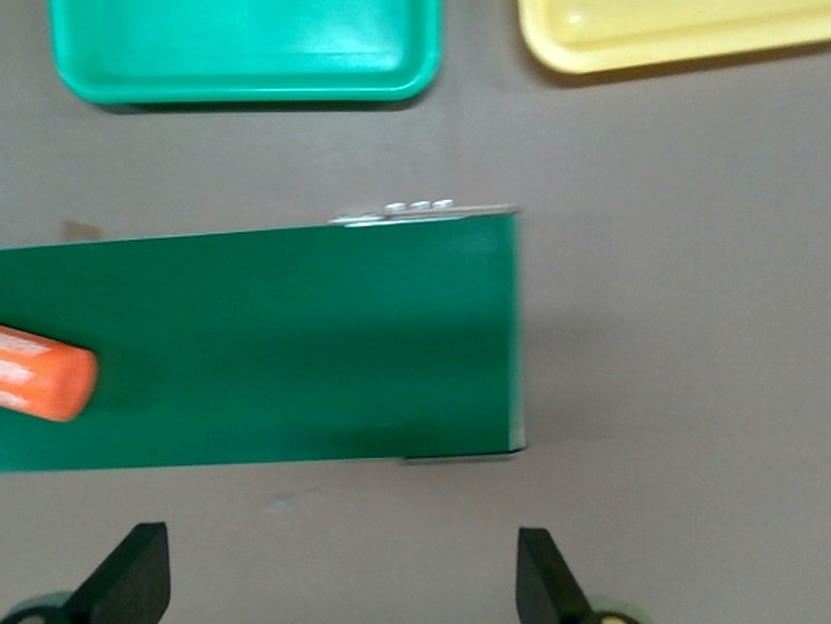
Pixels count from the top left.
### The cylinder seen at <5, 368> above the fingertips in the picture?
Yes

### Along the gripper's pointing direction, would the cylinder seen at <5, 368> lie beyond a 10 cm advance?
Yes

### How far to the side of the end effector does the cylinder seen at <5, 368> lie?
21.3 cm left

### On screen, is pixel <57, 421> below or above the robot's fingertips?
Above

